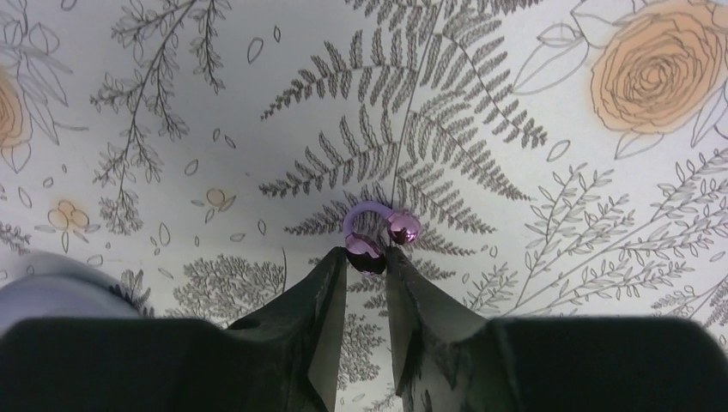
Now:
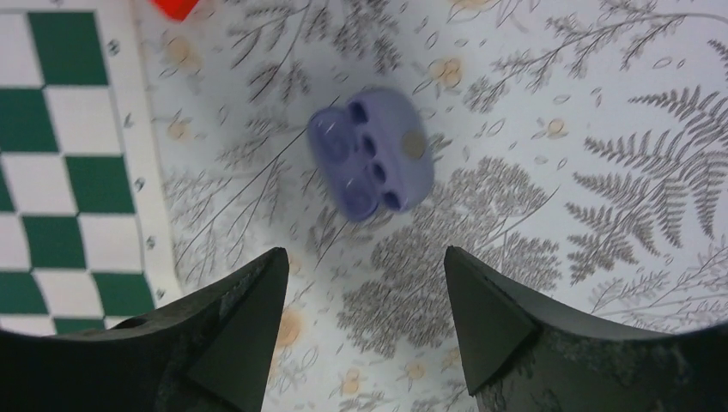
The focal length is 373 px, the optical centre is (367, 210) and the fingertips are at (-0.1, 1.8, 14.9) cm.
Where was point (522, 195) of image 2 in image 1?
[256, 278]
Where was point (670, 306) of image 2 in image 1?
[545, 294]
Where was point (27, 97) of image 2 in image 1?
out of view
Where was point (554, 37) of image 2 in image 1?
[116, 112]
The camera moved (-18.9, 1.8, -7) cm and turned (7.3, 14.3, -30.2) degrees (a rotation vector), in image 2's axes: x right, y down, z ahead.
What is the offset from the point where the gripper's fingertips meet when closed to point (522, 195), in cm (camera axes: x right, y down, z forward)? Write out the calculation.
Same point in image 1: (256, 278)
Lens distortion: small
With the camera's turn undone = (256, 278) rotated by (-7.3, -14.3, 30.2) degrees = (108, 236)
Parallax in x = 108 - 522 = -414 px
Pixels from centre = 108 - 367 = -259 px
Depth = (focal length * move right - pixels from centre * move ahead) / parallax = (373 * (-18.9) - (-259) * (-7)) / (-414) = (-7049.7 - 1813) / (-414) = -8862.7 / (-414) = 21.4 cm
Right of the camera = (x - centre x) * depth / focal length = (522 - 367) * 21.4 / 373 = 8.9 cm
Down from the camera = (y - centre y) * depth / focal length = (195 - 210) * 21.4 / 373 = -0.9 cm
Offset = (right, down, depth) - fingertips = (8.9, -0.9, 21.4) - (-0.1, 1.8, 14.9) = (9.0, -2.7, 6.5) cm
Between the fingers? no
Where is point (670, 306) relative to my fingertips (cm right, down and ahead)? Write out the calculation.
Same point in image 1: (545, 294)
Lens distortion: small
With the camera's turn undone = (545, 294) rotated by (-7.3, -14.3, 30.2) degrees = (375, 391)
Parallax in x = 375 - 670 = -295 px
Pixels from centre = 375 - 367 = 8 px
Depth = (focal length * move right - pixels from centre * move ahead) / parallax = (373 * (-18.9) - 8 * (-7)) / (-295) = (-7049.7 - (-56)) / (-295) = -6993.7 / (-295) = 23.7 cm
Right of the camera: about 19.6 cm
Down from the camera: about 6.2 cm
Offset = (right, down, depth) - fingertips = (19.6, 6.2, 23.7) - (-0.1, 1.8, 14.9) = (19.7, 4.4, 8.8) cm
Between the fingers? no
